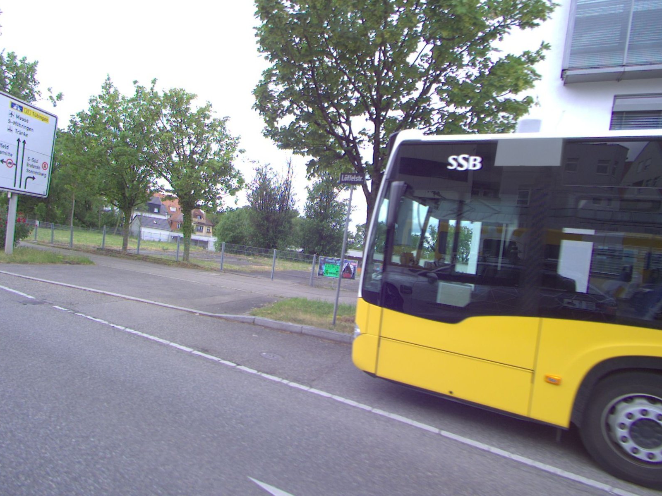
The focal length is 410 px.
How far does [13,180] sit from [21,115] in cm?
215

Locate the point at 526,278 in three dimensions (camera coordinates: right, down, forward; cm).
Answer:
(177, 27, 383)

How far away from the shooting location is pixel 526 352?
3837mm

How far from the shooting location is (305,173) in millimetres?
9167

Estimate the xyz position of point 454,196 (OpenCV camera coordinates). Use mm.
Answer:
(1230, -489, 4170)

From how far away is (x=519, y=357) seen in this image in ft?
12.6

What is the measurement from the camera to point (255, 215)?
4236cm

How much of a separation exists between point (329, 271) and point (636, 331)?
11.6m

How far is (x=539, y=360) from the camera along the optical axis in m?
3.78

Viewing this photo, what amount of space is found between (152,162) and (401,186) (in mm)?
17571

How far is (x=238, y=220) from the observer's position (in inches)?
1969

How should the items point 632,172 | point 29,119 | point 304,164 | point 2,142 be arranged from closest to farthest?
point 632,172, point 304,164, point 2,142, point 29,119

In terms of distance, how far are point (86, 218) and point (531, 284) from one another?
288 feet

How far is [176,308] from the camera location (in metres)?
8.42

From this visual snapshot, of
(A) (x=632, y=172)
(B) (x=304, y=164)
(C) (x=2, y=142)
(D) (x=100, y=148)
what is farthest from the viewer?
(D) (x=100, y=148)

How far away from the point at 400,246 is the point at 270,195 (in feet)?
127

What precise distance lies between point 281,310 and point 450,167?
5.50m

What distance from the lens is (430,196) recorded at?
14.2 ft

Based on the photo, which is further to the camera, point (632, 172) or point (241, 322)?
point (241, 322)

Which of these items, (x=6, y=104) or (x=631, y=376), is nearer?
(x=631, y=376)

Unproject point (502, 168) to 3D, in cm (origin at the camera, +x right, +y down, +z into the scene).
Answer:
(156, -70, 383)

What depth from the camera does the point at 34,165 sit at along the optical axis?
14.2m

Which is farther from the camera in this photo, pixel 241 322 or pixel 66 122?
pixel 66 122
